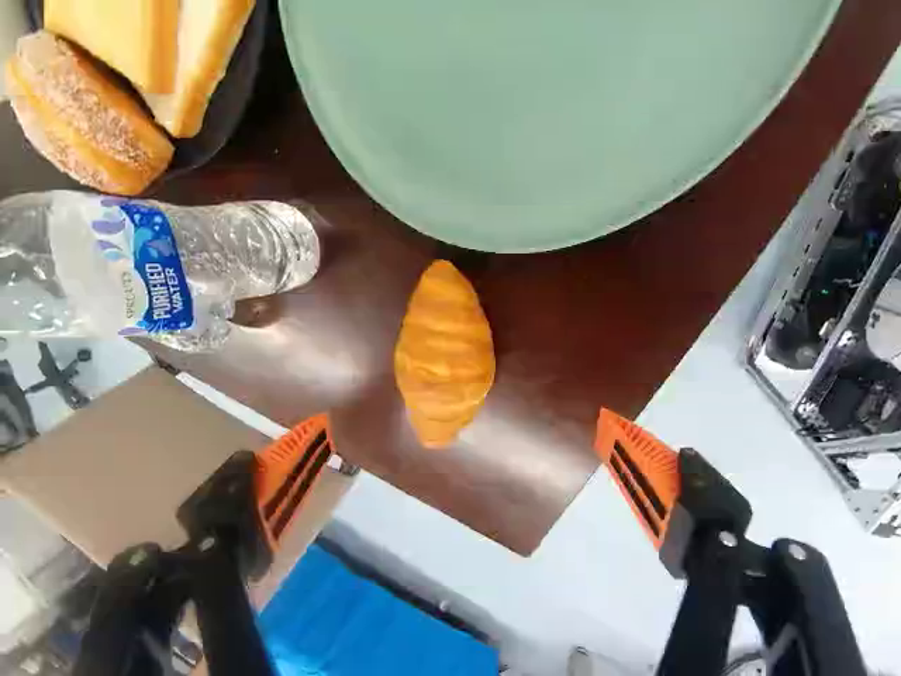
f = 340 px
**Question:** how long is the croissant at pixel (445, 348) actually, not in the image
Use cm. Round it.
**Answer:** It measures roughly 12 centimetres.

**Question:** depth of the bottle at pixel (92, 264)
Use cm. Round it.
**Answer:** That's 14 centimetres.

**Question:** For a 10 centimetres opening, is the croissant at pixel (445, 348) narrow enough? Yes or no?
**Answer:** Yes

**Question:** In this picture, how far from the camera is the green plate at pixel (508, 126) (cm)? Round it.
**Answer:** Estimated at 17 centimetres.

